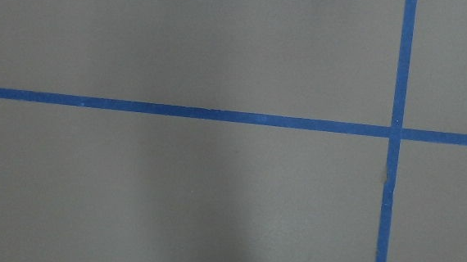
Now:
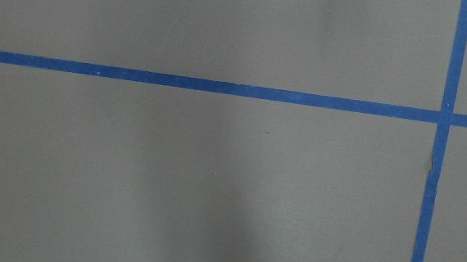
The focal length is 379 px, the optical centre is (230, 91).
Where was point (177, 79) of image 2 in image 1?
[154, 106]
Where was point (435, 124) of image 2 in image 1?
[387, 139]
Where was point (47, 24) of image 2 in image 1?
[36, 62]
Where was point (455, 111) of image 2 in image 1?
[403, 126]
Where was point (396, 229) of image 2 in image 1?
[359, 237]
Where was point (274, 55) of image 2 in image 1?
[240, 82]
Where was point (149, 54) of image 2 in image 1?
[129, 85]
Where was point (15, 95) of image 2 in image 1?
[7, 126]
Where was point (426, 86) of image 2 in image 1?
[377, 105]
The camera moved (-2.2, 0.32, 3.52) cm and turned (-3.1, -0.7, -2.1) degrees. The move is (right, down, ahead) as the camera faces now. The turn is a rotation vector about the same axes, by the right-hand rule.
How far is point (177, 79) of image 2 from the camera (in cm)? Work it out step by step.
In image 1: (154, 106)
Lens distortion: small
Without the rotation = (154, 106) rotated by (3.1, 0.7, 2.1) degrees = (159, 83)
Disparity in x = 159 - 177 = -18 px
Pixels from centre = 159 - 230 = -71 px
Depth = (focal length * move right - pixels from centre * move ahead) / disparity = (379 * (-2.2) - (-71) * 3.52) / (-18) = (-833.8 - (-249.92)) / (-18) = -583.88 / (-18) = 32.4 cm
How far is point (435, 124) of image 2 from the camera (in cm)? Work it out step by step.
In image 1: (387, 139)
Lens distortion: small
Without the rotation = (387, 139) rotated by (3.1, 0.7, 2.1) degrees = (390, 124)
Disparity in x = 390 - 435 = -45 px
Pixels from centre = 390 - 230 = 160 px
Depth = (focal length * move right - pixels from centre * move ahead) / disparity = (379 * (-2.2) - 160 * 3.52) / (-45) = (-833.8 - 563.2) / (-45) = -1397 / (-45) = 31.0 cm
